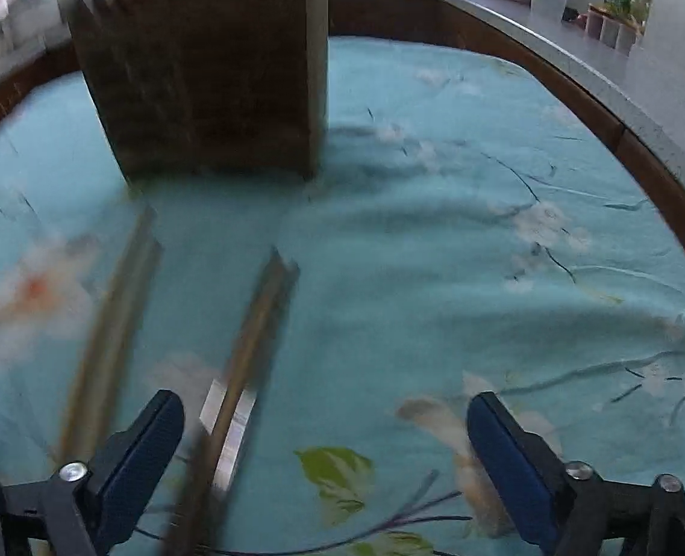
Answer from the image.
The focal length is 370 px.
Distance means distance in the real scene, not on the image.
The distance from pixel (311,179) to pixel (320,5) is 106 mm.
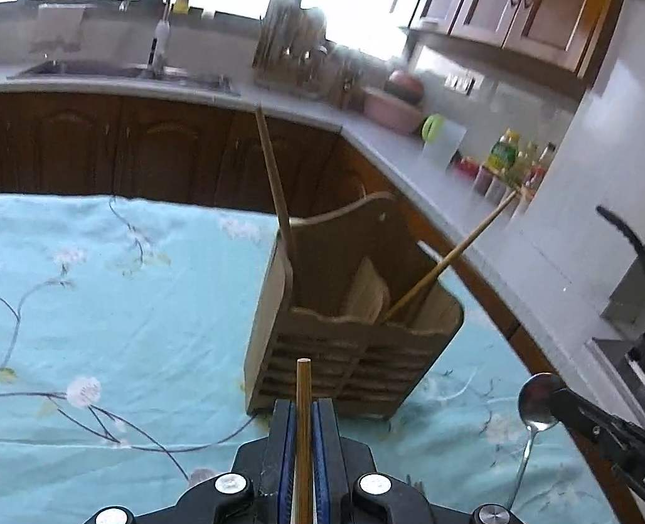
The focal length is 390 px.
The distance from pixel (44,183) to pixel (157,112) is 458 mm.
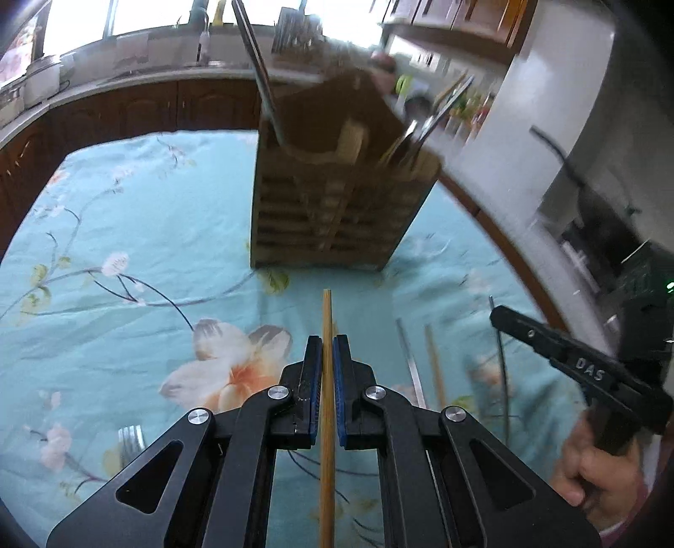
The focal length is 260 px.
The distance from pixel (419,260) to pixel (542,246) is 321 mm.
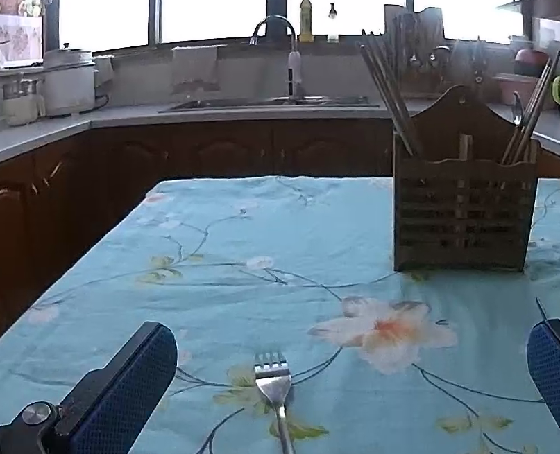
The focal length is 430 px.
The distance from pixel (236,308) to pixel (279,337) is 59 mm.
